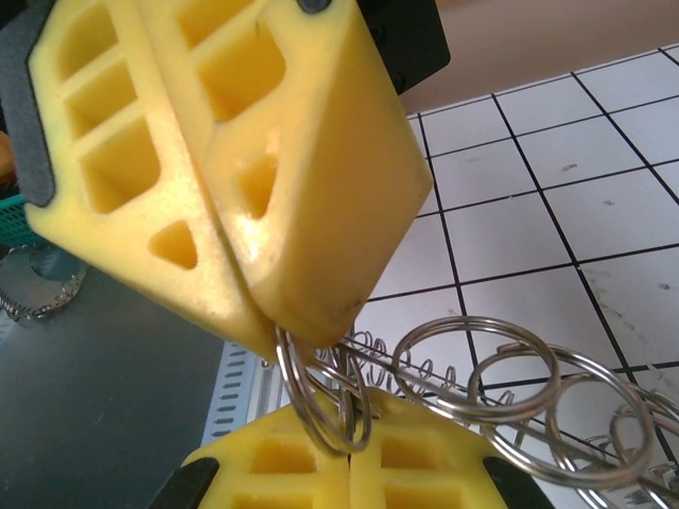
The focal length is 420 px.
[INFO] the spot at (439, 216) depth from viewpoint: 17.5 in.
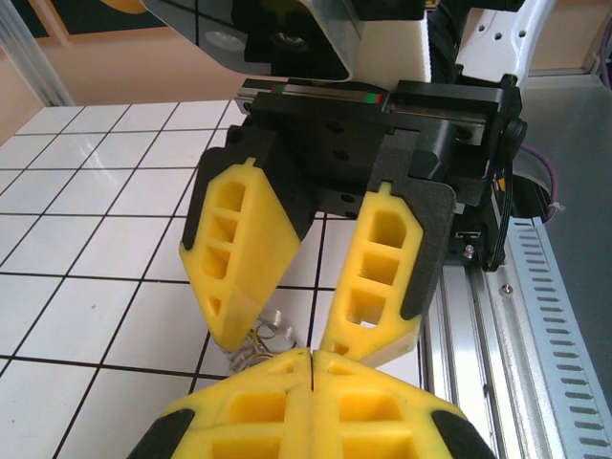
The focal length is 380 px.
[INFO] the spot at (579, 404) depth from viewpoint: 11.5 in.
